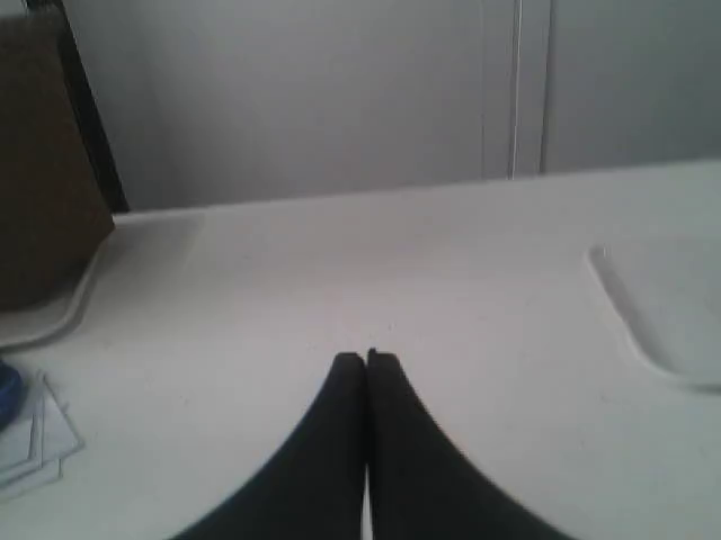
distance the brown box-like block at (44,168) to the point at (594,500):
0.532 m
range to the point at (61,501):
0.346 m
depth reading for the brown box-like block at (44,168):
0.536 m
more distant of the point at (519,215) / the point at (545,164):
The point at (545,164)
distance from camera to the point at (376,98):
1.080 m
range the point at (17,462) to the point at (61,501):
0.056 m
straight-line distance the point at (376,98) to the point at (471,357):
0.753 m
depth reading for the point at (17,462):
0.376 m
